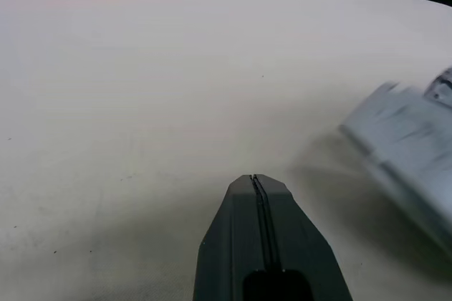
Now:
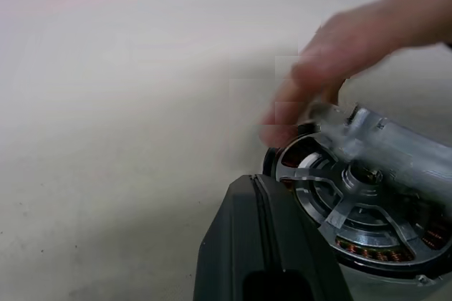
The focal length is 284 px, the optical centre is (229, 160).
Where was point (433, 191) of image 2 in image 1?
out of view
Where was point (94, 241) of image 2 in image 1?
[109, 243]
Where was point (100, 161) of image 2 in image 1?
[120, 161]
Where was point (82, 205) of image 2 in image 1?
[98, 203]
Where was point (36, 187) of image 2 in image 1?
[53, 180]
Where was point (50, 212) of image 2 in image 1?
[66, 207]
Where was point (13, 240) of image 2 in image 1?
[27, 232]
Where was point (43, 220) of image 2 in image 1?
[58, 215]
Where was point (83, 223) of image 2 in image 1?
[98, 222]
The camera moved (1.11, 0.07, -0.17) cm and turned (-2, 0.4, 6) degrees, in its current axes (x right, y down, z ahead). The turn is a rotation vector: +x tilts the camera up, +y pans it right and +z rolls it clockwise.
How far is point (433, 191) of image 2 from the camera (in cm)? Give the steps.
Match in image 1: out of view, so can't triangulate
Depth ≈ 10.7 cm
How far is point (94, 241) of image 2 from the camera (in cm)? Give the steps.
Match in image 1: (109, 243)
Lens distortion: small
With the camera's turn undone = (109, 243) rotated by (2, -0.4, -6) degrees = (117, 245)
Disparity in x = 117 - 94 = 23 px
Pixels from centre = 117 - 229 = -112 px
Depth = (focal length × move right - pixels from centre × move ahead) / disparity = (284 × 1.11 - (-112) × (-0.17)) / 23 = (315.24 - 19.04) / 23 = 296.2 / 23 = 12.9 cm
